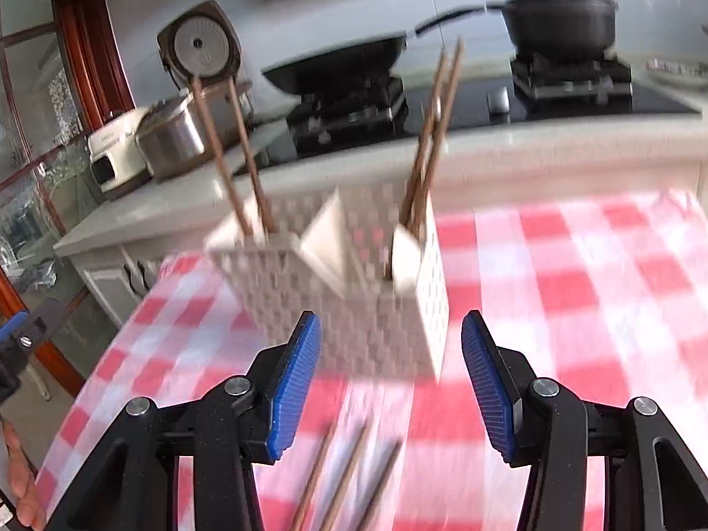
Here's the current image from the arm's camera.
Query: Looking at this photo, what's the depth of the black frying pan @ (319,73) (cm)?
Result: Estimated at 56.8cm.
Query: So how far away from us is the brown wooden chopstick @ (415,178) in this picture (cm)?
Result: It's roughly 23.4cm from the lens.
